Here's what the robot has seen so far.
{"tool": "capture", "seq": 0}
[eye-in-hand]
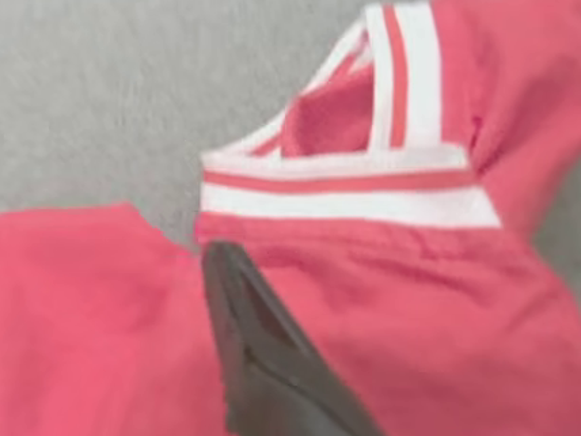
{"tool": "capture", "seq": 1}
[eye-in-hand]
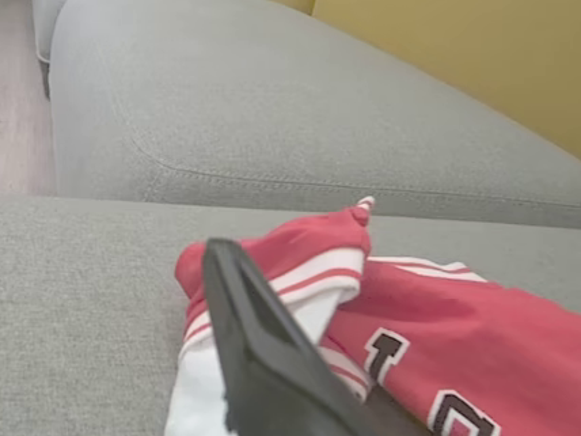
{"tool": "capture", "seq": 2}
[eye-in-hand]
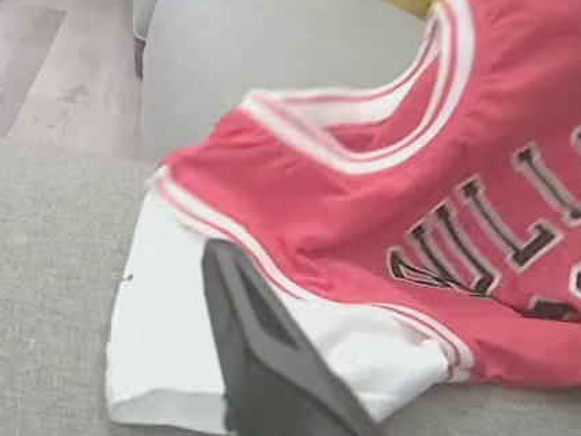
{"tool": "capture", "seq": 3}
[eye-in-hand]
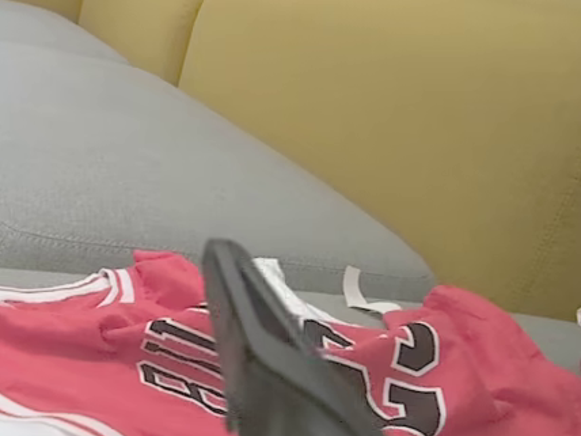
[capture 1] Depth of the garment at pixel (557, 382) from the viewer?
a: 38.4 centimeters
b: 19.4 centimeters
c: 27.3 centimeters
c

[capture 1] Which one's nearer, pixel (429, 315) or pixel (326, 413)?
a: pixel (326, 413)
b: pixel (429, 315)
a

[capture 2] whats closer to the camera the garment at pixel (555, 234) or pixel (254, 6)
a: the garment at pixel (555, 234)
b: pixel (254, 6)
a

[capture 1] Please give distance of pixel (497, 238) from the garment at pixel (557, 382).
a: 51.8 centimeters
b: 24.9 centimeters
b

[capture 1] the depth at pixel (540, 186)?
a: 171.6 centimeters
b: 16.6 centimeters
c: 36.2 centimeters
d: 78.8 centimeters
d

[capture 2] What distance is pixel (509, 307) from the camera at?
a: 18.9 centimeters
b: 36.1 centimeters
b

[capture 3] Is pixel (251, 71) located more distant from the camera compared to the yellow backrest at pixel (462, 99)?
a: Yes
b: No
a

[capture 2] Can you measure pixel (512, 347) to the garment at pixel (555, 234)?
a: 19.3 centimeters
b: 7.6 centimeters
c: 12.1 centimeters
b

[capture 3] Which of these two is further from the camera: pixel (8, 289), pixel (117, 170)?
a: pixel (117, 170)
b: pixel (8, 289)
a

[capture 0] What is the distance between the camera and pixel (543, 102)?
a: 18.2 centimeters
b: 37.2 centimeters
a

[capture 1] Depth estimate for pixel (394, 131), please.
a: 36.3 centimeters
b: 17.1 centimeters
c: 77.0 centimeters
c

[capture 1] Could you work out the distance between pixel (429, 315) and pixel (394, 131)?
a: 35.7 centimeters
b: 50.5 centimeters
b

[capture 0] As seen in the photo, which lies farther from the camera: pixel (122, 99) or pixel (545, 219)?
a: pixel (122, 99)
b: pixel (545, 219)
a

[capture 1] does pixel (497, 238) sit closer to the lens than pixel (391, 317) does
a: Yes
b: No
b

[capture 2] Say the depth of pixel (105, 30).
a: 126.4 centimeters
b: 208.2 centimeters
b

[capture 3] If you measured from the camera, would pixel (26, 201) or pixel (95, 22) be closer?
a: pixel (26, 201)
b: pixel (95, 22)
a

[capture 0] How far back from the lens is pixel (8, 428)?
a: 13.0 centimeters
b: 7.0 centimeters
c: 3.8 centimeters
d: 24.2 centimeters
a

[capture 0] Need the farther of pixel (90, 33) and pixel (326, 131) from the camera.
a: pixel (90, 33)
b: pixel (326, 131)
a

